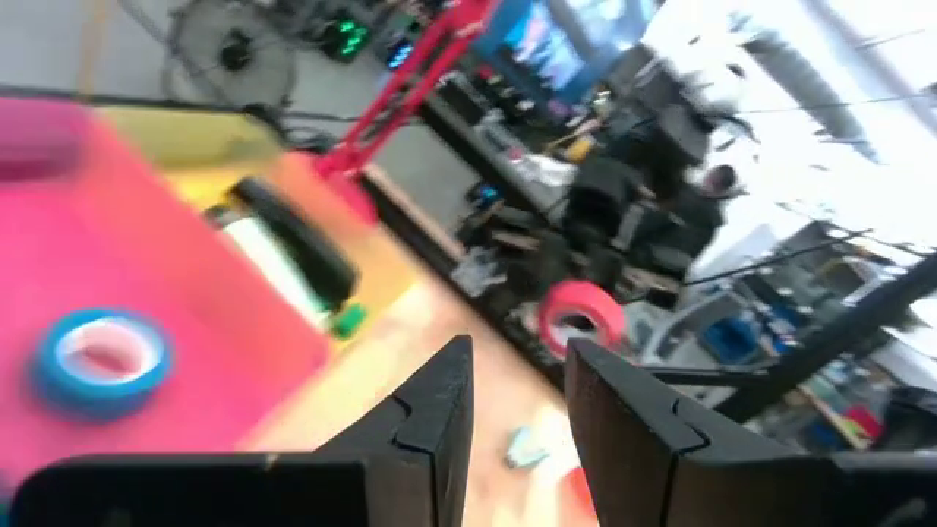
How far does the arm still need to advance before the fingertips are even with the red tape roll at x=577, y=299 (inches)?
9.5 in.

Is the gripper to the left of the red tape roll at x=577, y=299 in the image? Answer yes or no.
Yes.

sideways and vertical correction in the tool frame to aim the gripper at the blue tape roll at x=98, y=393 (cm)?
Left: 21.0 cm, then down: 9.2 cm.

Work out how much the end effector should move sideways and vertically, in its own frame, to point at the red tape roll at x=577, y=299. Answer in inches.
Right: 2.8 in, then down: 3.6 in.

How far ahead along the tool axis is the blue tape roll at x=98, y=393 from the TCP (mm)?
116 mm.

